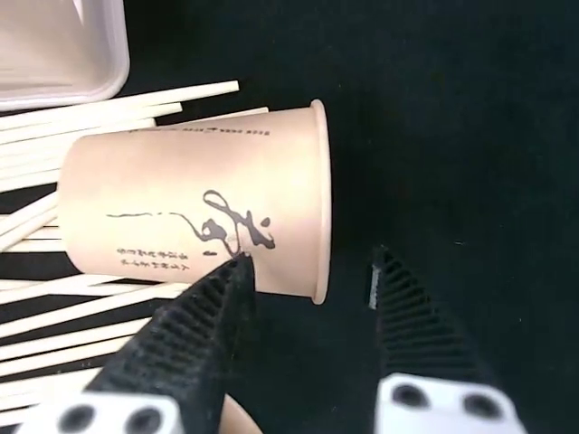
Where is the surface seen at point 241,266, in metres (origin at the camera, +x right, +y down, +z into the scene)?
(-0.013, 0.017, 0.123)

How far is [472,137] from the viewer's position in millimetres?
193

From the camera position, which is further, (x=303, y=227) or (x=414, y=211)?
(x=414, y=211)

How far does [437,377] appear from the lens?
0.08 meters

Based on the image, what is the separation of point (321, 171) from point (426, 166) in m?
0.09

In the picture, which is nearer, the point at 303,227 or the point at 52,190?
the point at 303,227

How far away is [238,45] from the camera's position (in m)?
0.19

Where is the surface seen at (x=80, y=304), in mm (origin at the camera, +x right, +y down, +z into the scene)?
(-94, 43, 189)

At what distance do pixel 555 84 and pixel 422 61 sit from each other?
2.54 inches

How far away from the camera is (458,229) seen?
194 millimetres

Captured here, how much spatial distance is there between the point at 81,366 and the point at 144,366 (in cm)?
12.6

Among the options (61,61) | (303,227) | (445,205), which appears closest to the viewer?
(303,227)

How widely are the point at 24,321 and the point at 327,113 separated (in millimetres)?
168

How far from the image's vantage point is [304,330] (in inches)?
7.58

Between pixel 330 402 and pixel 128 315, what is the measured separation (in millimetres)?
102

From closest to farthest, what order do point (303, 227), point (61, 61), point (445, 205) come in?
point (303, 227)
point (61, 61)
point (445, 205)

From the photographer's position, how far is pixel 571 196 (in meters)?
0.20

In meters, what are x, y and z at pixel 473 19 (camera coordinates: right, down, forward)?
(0.088, -0.089, 0.192)

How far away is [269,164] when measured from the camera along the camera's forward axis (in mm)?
134

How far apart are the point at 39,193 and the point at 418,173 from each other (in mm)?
175

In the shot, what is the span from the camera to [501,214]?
0.20 m

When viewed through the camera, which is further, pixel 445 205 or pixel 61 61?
pixel 445 205

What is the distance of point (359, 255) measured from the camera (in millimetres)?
193
